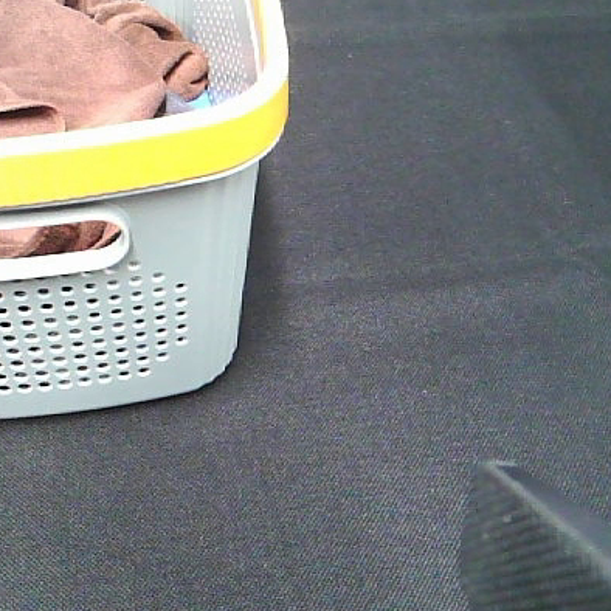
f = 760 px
Question: With the camera held level facing north, which way from centre lies the grey cloth located at [475, 279], east or west?
Answer: east

Question: To get the basket located at [131, 321] out of the picture by the shortest sideways route, do I slide it left or right?
Answer: left

